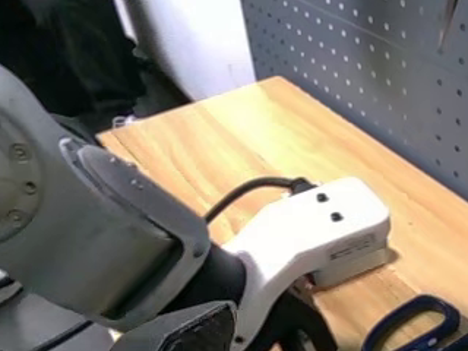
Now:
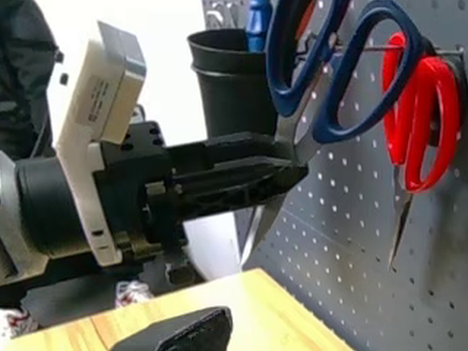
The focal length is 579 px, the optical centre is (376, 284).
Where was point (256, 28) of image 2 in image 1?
out of view
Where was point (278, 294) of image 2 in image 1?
[302, 101]
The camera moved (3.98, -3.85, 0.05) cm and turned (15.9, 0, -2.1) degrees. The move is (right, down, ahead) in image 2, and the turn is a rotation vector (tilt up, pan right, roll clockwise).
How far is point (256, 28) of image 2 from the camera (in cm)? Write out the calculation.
Same point in image 1: out of view, so can't triangulate
Depth by eye ~ 44.1 cm
